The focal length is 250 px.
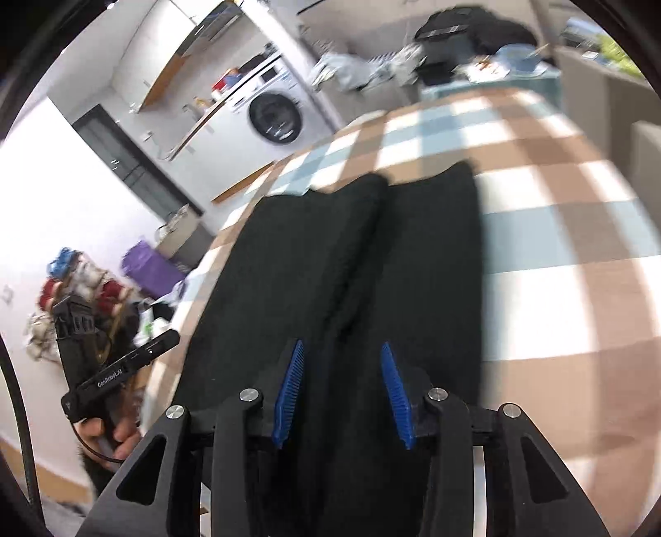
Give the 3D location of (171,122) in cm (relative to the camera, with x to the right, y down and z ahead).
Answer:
(-205.8, -197.9, 209.2)

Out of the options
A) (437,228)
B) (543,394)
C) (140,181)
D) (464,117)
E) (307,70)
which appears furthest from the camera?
(140,181)

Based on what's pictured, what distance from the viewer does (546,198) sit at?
0.166m

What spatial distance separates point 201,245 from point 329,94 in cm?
128.7

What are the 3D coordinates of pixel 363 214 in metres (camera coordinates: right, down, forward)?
(0.022, -0.065, 0.231)

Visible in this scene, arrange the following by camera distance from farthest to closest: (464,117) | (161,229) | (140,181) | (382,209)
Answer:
(140,181) → (161,229) → (464,117) → (382,209)

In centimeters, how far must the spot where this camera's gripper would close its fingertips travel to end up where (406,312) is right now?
6.5

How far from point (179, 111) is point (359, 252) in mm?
3370

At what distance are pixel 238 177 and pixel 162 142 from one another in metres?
1.175

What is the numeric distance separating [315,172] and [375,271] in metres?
0.312

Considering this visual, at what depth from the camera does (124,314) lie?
1.224 m

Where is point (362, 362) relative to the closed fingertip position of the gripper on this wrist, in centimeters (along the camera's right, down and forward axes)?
(1.4, 1.7, 3.8)

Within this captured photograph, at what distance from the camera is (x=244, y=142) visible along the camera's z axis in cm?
192.1

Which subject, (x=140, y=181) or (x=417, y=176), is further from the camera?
(x=140, y=181)

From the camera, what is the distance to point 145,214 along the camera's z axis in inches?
57.95

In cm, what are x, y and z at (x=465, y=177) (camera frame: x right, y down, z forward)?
(13.0, -11.0, 22.1)

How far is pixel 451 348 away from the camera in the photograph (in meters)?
0.145

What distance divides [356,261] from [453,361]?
11.3cm

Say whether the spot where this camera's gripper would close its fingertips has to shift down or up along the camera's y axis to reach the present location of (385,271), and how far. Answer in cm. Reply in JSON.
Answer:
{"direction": "up", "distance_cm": 4.6}

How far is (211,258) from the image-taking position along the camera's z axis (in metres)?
0.482

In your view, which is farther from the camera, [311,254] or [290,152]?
[290,152]

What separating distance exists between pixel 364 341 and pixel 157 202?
2.965 m

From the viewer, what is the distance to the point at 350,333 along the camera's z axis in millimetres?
184

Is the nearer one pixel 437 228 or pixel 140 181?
pixel 437 228

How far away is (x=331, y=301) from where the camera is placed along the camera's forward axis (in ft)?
0.648

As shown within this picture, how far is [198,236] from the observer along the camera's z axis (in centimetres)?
145.6

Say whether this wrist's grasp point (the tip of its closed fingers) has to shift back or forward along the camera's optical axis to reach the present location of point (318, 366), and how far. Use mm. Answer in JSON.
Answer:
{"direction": "forward", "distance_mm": 41}
